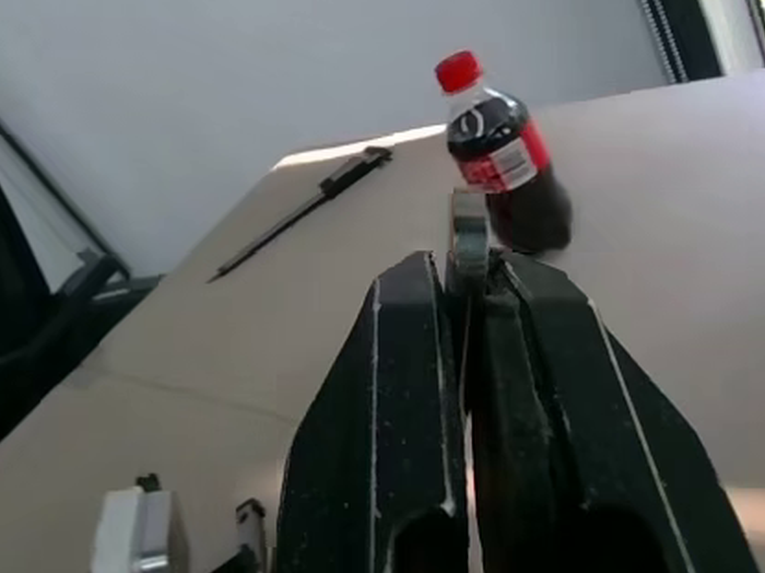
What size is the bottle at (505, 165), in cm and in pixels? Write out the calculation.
Actual size ≈ 14.2 cm
Edges: (451, 56), (548, 250)
Apparent size = √((548 − 451)² + (250 − 56)²) = 217 px
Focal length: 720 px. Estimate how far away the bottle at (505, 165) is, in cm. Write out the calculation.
Distance from the camera = focal length × actual size / apparent size = 720 × 14.2 / 217 = 47.1 cm
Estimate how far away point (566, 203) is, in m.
0.478
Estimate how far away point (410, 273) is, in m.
0.084
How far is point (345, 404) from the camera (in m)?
0.067
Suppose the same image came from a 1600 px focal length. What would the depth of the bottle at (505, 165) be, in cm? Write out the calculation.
Distance from the camera = focal length × actual size / apparent size = 1600 × 14.2 / 217 = 104.7 cm
